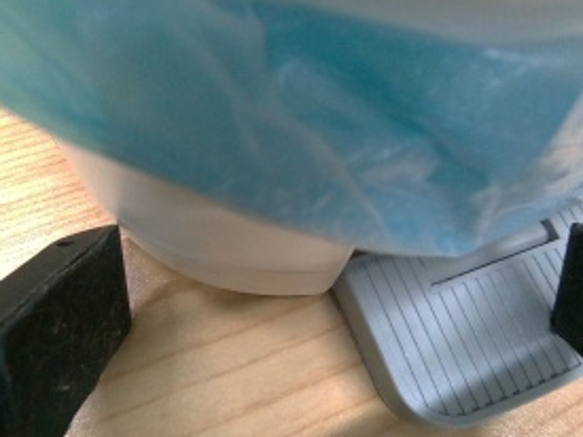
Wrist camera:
Q: Depth reading at the pedal at (469,336)?
A: 8.6 cm
Q: Measure the straight-line distance from the pedal at (469,336) to the surface at (518,387).
A: 1.2 cm
Q: Work out how far the surface at (213,319) is from the surface at (537,266).
A: 6.9 cm
Q: Depth to the surface at (425,338), please.
A: 8.5 cm
